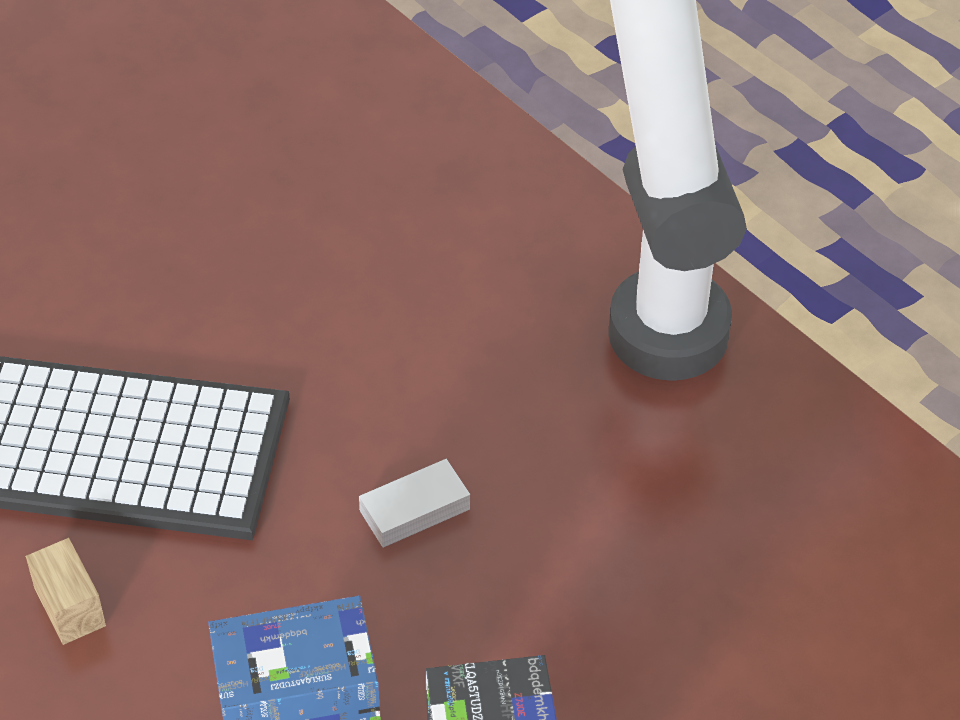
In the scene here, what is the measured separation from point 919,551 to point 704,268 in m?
0.255

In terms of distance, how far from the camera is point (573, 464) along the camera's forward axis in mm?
1582

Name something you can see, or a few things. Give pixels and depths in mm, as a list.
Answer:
- block [66, 591]: 1462 mm

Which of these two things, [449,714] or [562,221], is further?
[562,221]

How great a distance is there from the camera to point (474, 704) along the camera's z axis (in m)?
1.236

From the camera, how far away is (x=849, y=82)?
10.307ft

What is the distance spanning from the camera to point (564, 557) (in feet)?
5.020

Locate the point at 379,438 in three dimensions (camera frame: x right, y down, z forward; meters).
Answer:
(-0.074, 0.058, 1.597)

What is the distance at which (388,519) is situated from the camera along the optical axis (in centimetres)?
152.8

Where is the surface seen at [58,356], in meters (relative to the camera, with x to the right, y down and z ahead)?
(-0.322, -0.003, 1.645)

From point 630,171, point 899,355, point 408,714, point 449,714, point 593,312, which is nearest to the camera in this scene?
point 449,714

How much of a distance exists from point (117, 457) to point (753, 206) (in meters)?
1.581

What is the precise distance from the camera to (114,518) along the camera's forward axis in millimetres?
1540

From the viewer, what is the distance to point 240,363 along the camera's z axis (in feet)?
5.385

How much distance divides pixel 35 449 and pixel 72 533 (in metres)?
0.074

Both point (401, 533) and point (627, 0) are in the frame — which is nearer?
point (627, 0)

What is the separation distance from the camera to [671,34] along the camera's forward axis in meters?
1.378

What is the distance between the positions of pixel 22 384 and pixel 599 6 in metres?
1.802
